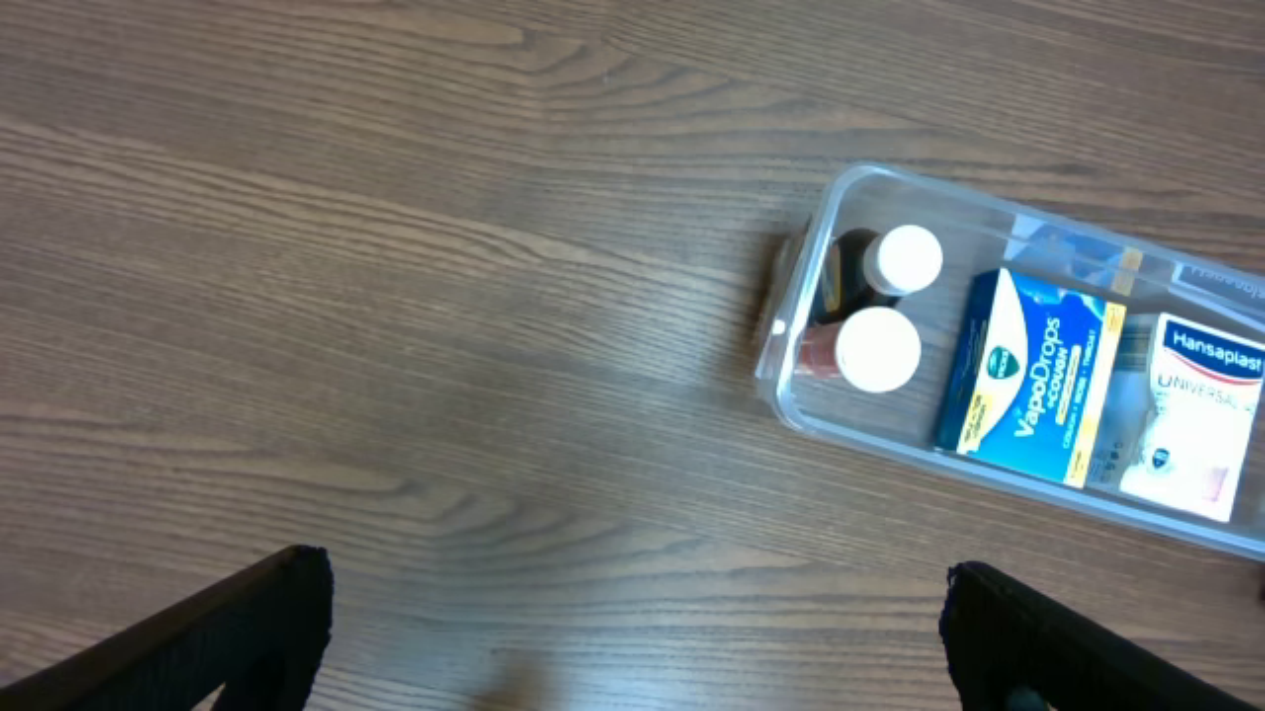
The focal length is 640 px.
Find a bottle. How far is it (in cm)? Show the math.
Pixel: (862, 348)
Edges: (858, 311), (858, 388)
Apparent size = 388 - 311 = 77 px
Physical size ≈ 3.1 cm
Depth = focal length * physical size / apparent size = 640 * 3.1 / 77 = 25.8 cm
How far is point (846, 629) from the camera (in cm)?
40.1
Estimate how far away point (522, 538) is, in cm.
39.0
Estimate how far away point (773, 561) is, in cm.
39.9
